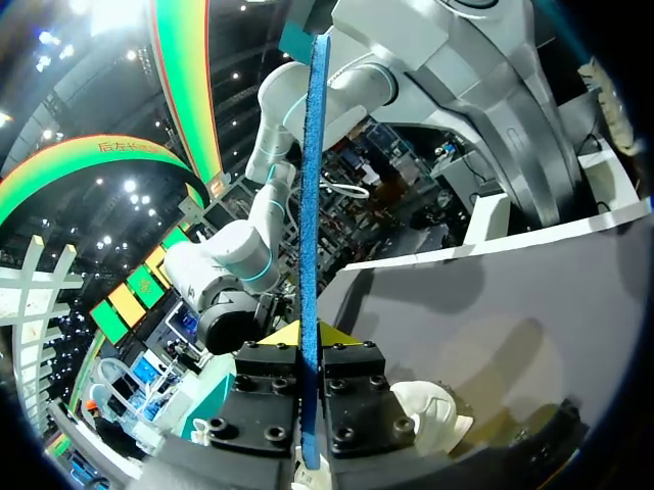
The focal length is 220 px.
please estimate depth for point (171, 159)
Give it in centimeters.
Point (171, 159) sits about 362.3 cm away.
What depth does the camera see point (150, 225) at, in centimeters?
518.2 cm.
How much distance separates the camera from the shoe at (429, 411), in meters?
Roughly 0.144 m from the viewpoint.
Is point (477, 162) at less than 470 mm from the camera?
no
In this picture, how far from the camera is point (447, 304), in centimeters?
I'd say 35.3 cm.
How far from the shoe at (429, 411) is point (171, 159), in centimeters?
It's about 521.8 cm.
